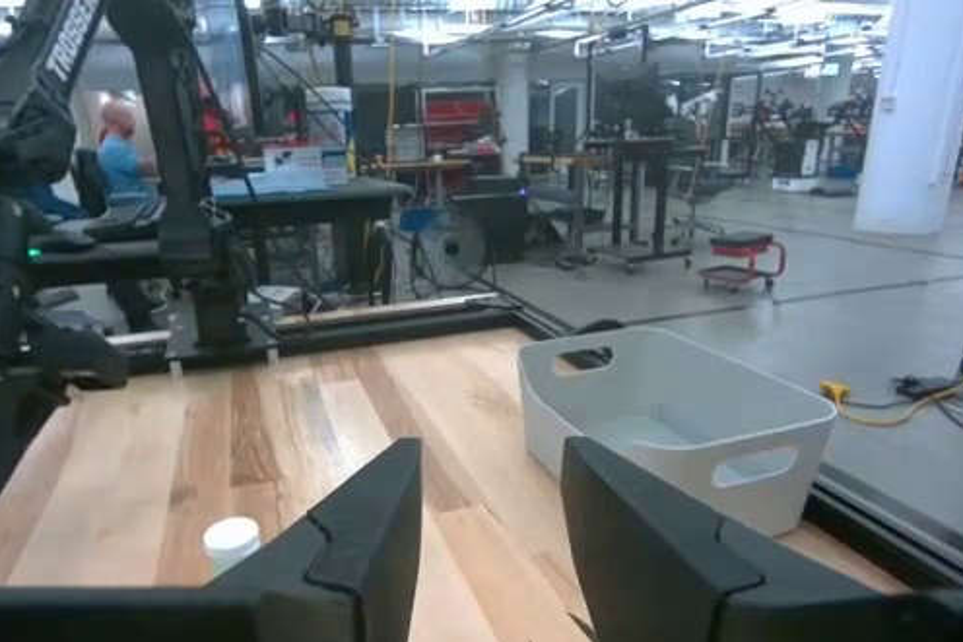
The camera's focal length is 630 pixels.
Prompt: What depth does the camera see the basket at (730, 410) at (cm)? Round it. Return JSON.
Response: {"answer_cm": 46}

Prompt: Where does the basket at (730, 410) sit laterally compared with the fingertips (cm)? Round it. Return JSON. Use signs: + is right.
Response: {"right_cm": 21}

